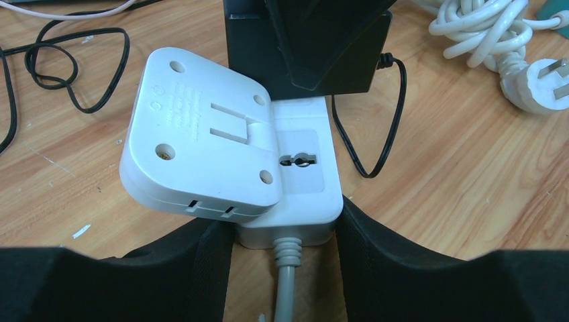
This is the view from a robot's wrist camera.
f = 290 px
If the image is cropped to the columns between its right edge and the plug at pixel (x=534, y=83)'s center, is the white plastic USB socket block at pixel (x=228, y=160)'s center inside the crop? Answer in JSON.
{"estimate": "no"}
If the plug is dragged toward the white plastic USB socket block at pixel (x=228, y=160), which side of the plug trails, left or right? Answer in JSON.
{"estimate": "right"}
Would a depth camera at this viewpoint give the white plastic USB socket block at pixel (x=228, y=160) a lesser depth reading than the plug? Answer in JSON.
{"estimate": "yes"}
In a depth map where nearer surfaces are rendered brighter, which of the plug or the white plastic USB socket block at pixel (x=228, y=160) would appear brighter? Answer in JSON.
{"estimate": "the white plastic USB socket block"}
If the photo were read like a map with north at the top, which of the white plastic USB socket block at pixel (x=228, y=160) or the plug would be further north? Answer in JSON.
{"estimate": "the plug"}
